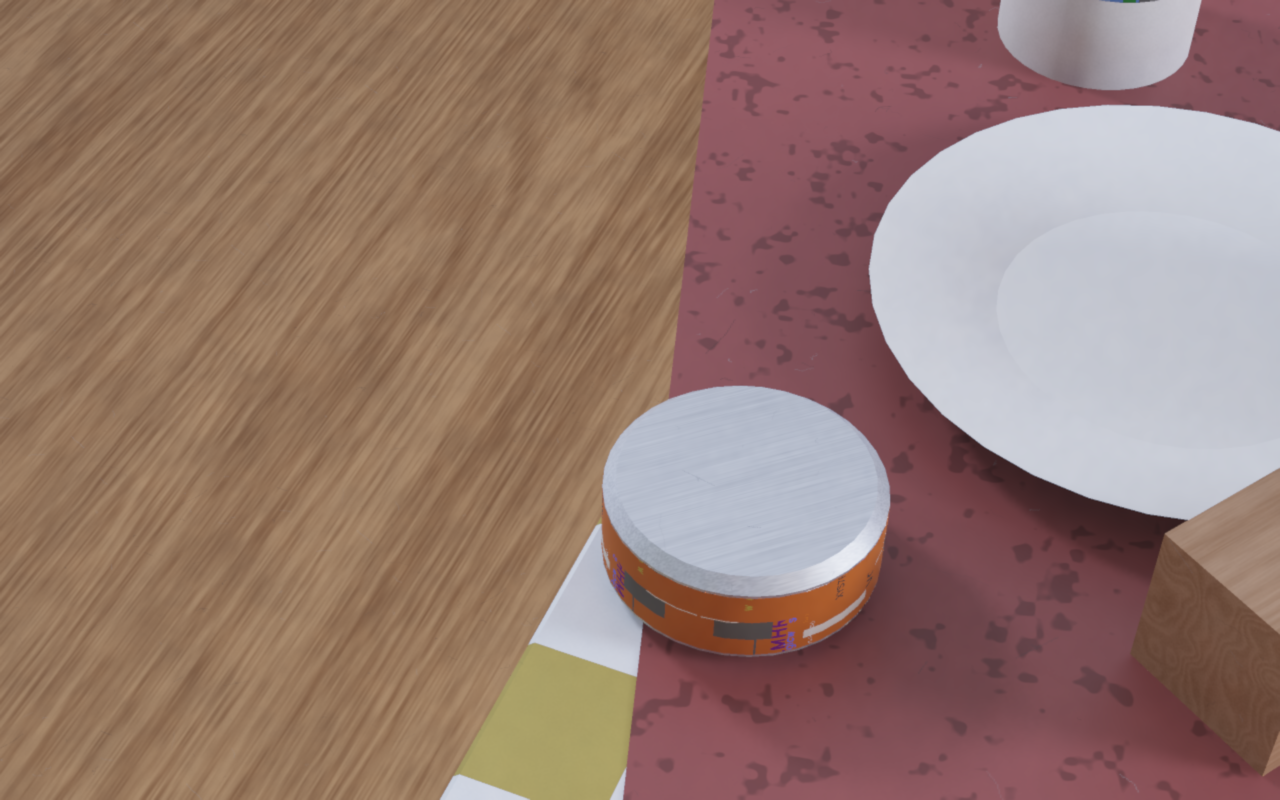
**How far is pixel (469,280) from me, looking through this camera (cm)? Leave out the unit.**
203.1

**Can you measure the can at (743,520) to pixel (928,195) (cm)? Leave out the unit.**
18.8

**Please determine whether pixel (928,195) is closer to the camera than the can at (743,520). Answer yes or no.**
no

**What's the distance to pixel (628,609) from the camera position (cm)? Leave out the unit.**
65.0

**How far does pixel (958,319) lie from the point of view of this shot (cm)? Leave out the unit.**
73.0

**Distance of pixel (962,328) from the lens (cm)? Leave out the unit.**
72.6

